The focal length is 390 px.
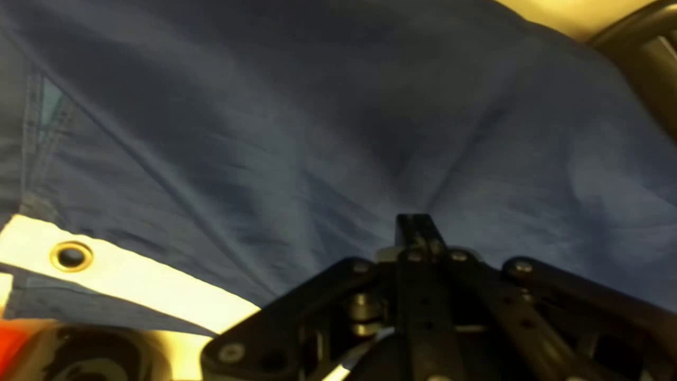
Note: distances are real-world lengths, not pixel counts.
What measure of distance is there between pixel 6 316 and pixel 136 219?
0.116m

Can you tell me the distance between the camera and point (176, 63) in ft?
0.551

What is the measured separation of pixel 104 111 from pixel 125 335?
0.187 m

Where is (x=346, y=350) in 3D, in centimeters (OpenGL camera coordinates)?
(0.2, -4.8, -11.7)

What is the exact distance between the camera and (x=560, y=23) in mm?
189

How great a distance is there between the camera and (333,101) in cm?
18.0

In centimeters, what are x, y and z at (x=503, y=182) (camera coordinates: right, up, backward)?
(8.1, 0.4, -19.2)

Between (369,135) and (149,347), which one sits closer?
(369,135)

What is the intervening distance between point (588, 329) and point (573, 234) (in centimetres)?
12.6

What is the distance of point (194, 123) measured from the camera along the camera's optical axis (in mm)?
185

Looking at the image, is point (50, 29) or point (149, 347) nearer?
point (50, 29)

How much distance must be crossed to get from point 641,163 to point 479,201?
84mm

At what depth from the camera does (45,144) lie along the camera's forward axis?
200 millimetres

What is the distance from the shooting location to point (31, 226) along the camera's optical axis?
0.735 feet

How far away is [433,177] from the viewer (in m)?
0.191

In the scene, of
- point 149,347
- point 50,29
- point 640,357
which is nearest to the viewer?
point 640,357

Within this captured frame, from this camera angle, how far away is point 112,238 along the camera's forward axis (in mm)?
236
